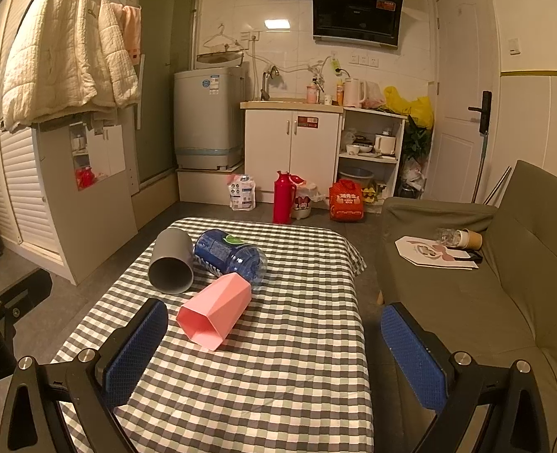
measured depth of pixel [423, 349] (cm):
7
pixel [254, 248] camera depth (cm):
38
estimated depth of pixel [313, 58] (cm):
185
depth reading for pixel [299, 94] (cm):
201
